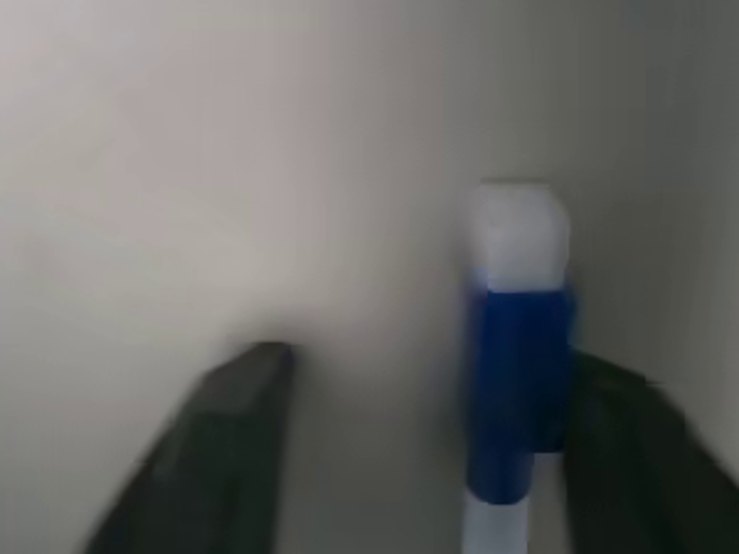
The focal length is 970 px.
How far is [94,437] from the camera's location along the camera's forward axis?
12.9cm

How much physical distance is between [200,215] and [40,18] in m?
0.028

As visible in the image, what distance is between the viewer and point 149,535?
8.5cm

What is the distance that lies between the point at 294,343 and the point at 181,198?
0.079 feet

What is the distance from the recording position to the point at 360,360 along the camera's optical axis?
125 mm

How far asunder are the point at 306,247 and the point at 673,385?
0.172 ft

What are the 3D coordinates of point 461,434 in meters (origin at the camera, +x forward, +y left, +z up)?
(0.132, -0.012, -0.021)

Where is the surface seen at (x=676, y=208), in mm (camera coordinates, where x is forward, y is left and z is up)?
(116, -36, 8)

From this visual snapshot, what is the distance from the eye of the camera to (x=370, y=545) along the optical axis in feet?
0.466

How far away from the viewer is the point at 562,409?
4.66 inches

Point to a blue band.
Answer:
(511, 382)

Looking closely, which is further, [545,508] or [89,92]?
[545,508]

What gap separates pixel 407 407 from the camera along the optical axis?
0.129 m

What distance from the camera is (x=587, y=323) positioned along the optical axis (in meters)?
0.123

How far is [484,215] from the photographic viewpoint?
11.3 centimetres

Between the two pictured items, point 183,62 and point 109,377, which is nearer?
point 183,62

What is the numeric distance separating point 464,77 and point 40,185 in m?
0.049
